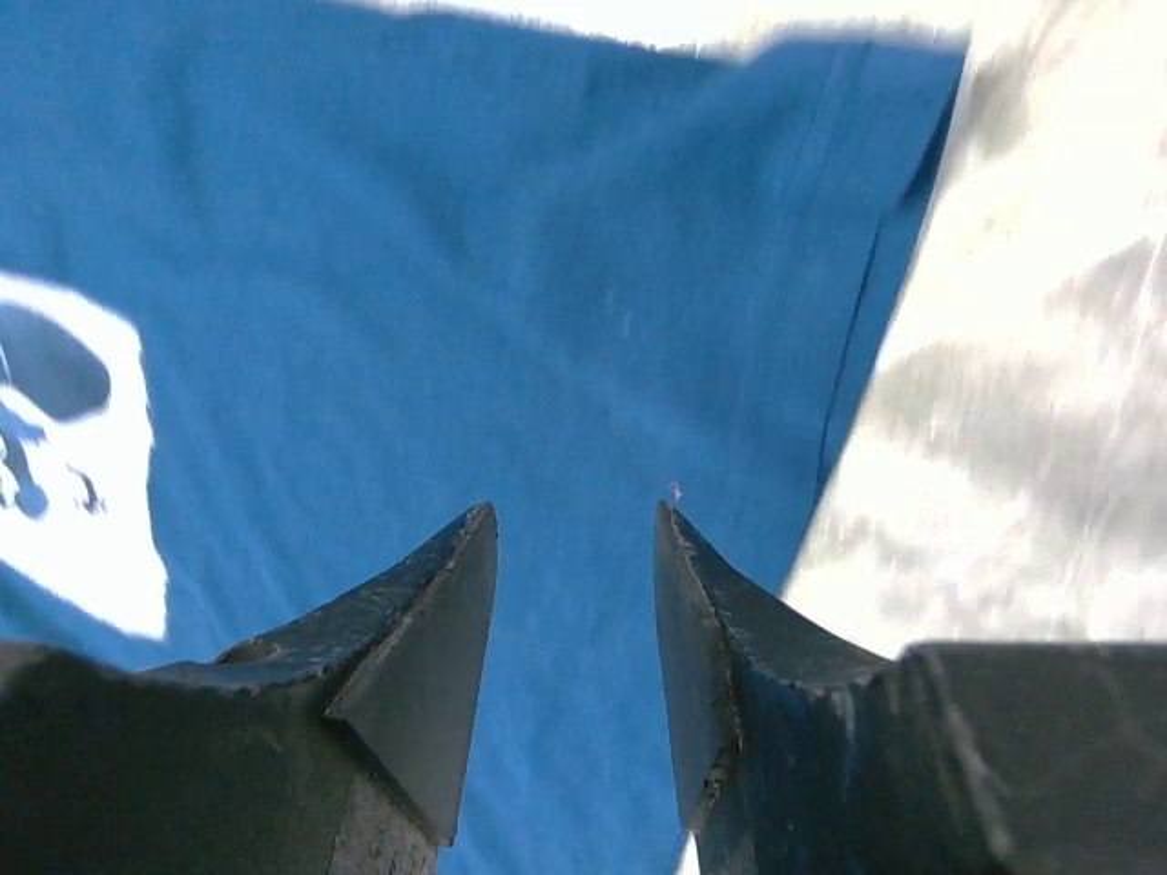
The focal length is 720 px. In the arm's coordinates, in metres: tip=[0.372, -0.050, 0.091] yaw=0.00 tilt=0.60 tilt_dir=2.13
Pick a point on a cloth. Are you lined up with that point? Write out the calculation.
Cloth: at (358, 274)
Going straight down, the gripper lands at: (671, 405)
Gap right in the picture ≈ -0.109 m
Gap up in the picture ≈ 0.034 m
Picture right, in the arm's axes = (cos(yaw), sin(yaw)) = (cos(0.00), sin(0.00)) = (1.000, 0.000)
Picture up, in the arm's axes = (-sin(yaw), cos(yaw)) = (0.000, 1.000)
Move = gap right × picture right + gap up × picture up = -0.109 × (1.000, 0.000) + 0.034 × (0.000, 1.000) = (-0.109, 0.034) m
Target = tip + move = (0.372, -0.050) + (-0.109, 0.034) = (0.263, -0.016) m
Distance to move = √((-0.109)² + 0.034²) = 0.114 m
Lined up (within 0.02 m)? 0.114 ≥ 0.02, so no
